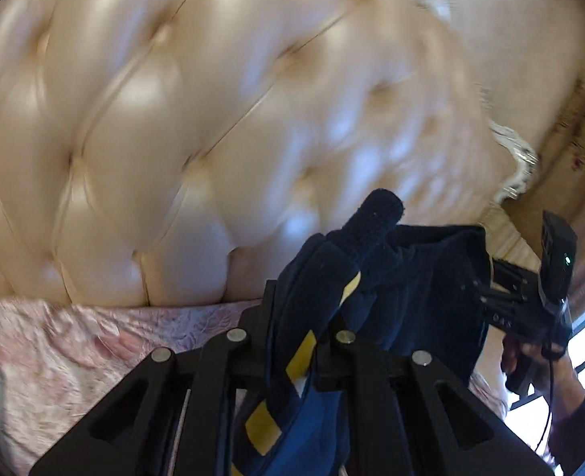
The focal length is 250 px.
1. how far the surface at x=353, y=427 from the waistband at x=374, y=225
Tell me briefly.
~7.3 cm
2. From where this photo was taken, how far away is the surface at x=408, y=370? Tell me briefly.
6.7 cm or so.
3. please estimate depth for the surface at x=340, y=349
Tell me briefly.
Its depth is about 7.6 cm.
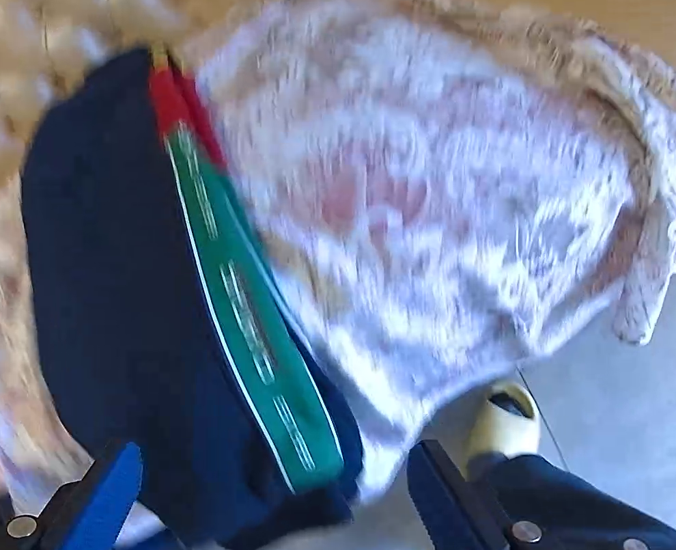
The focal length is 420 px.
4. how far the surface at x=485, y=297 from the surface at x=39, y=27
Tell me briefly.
~75.9 cm
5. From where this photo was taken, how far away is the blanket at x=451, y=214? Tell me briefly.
20.8 cm or so.
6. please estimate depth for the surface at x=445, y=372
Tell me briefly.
Its depth is about 22.5 cm.
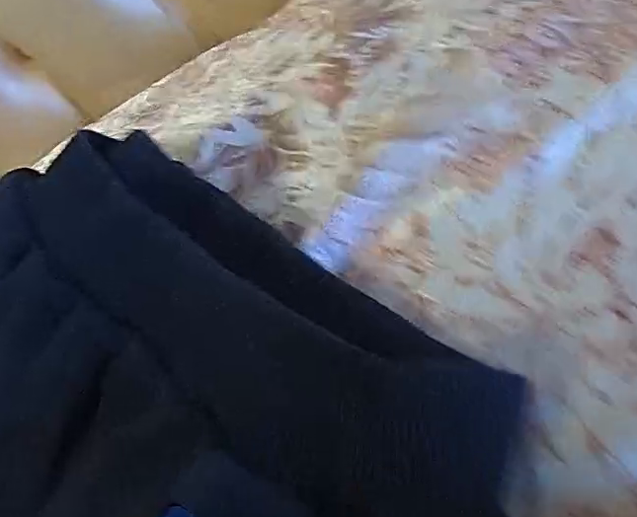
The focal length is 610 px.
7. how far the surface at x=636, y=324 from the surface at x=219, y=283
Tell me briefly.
~10.7 cm
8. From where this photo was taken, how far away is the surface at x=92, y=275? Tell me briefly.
20.1 cm or so.
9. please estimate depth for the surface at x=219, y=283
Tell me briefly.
Its depth is about 16.6 cm.
